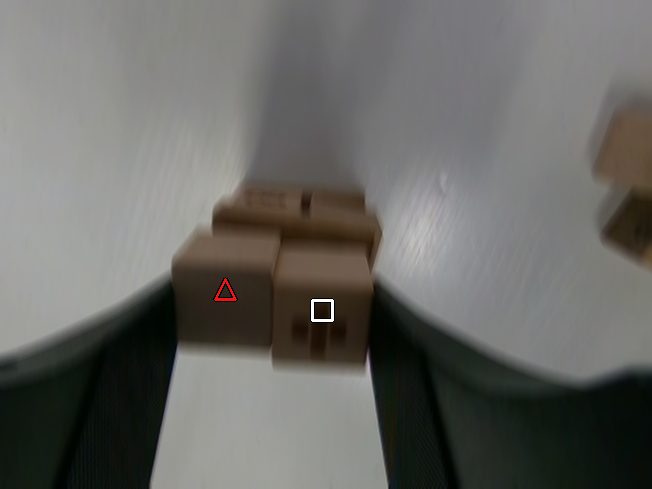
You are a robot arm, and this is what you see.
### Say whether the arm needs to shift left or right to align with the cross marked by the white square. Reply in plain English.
That's right.

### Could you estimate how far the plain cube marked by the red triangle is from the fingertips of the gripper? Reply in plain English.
It's 2.2 centimeters.

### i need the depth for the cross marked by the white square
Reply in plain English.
13.2 centimeters, roughly.

